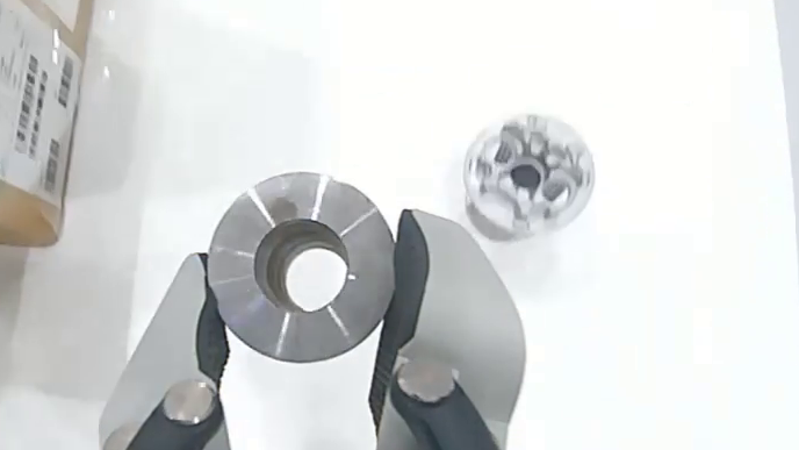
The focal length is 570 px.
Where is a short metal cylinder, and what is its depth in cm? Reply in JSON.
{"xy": [280, 219], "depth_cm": 11.0}
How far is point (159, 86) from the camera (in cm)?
36.3
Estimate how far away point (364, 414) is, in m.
0.307
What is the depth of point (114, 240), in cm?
34.9
